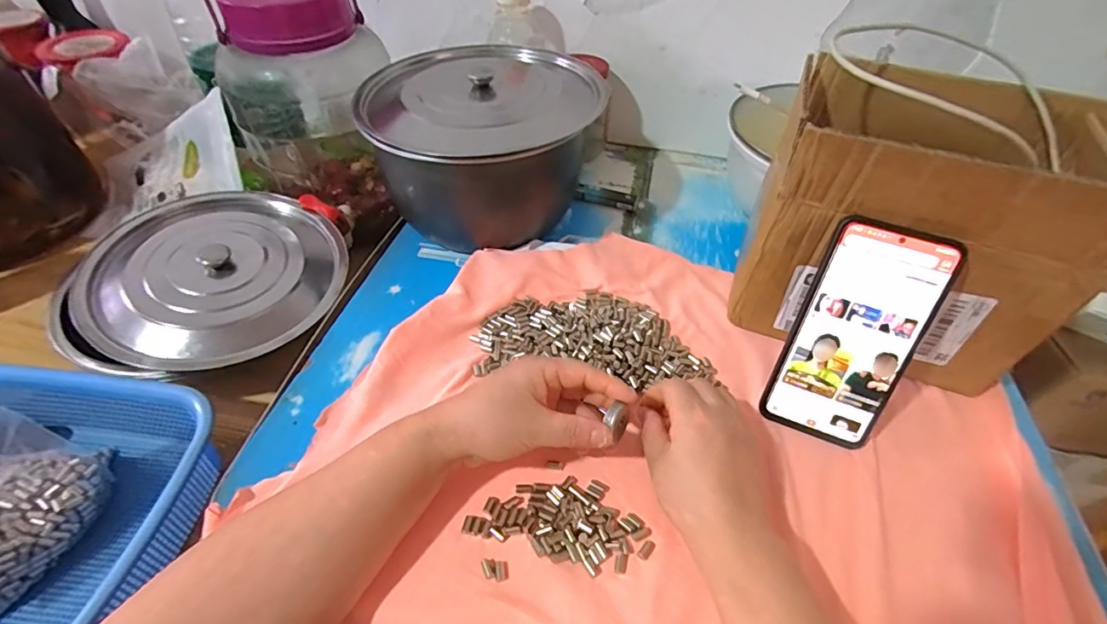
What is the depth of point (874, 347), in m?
0.348
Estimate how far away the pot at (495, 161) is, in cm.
51.6
